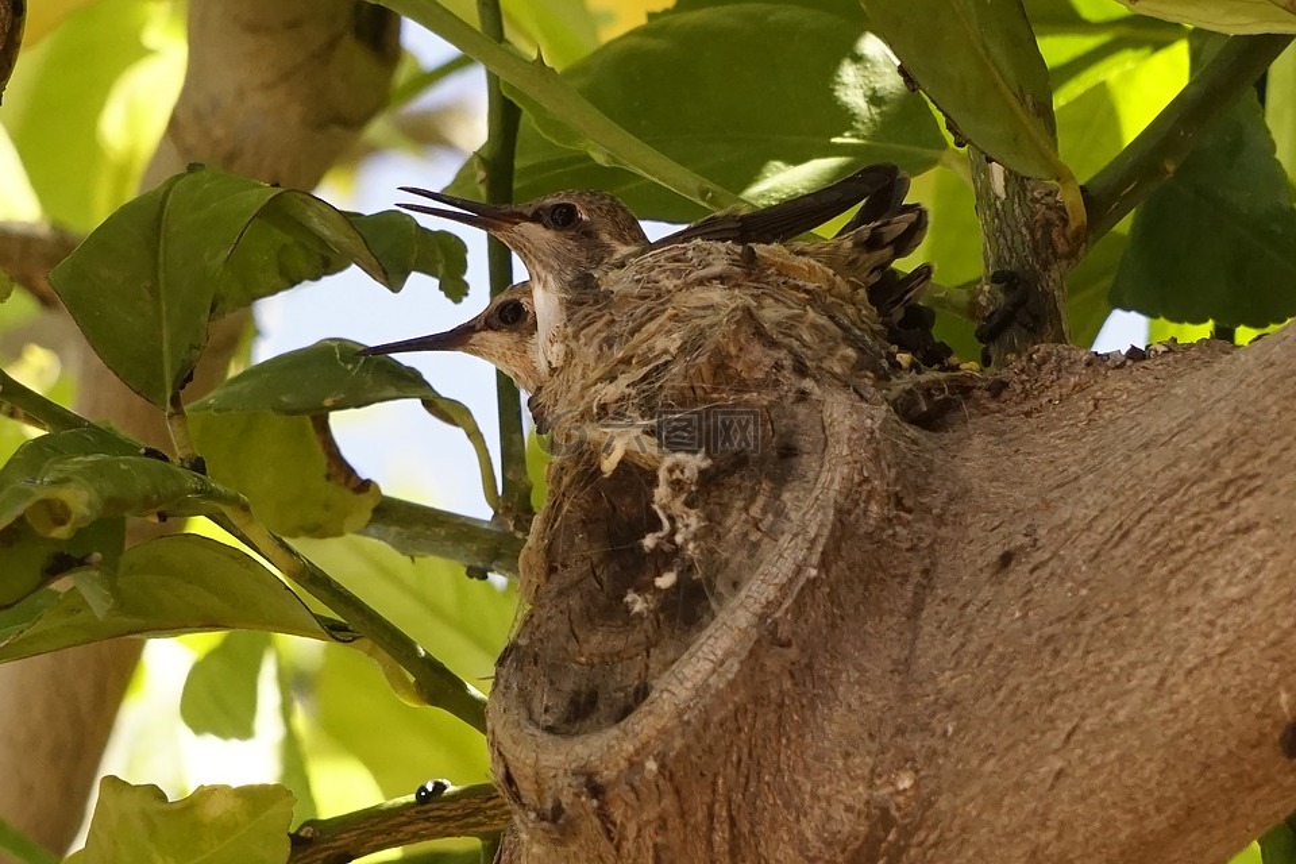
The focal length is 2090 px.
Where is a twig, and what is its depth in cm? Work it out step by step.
Position in the image: (342, 601)
Edges: (166, 423), (485, 731)
Size in the image = sqrt((485 - 166)^2 + (731 - 423)^2) = 443 px
Real size ≈ 6.3 cm
Depth = focal length * real size / size in the image = 2090 * 6.3 / 443 = 29.7 cm
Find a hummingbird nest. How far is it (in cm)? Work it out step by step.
Position in the image: (702, 377)
Edges: (600, 471), (826, 266)
Size in the image = sqrt((826 - 600)^2 + (471 - 266)^2) = 305 px
Real size ≈ 4.4 cm
Depth = focal length * real size / size in the image = 2090 * 4.4 / 305 = 30.2 cm
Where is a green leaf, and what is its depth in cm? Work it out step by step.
Position in the image: (204, 266)
Edges: (70, 311), (455, 242)
Size in the image = sqrt((455 - 70)^2 + (311 - 242)^2) = 391 px
Real size ≈ 5.6 cm
Depth = focal length * real size / size in the image = 2090 * 5.6 / 391 = 29.9 cm
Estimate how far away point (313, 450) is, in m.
0.356
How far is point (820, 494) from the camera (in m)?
0.250
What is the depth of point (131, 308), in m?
0.300
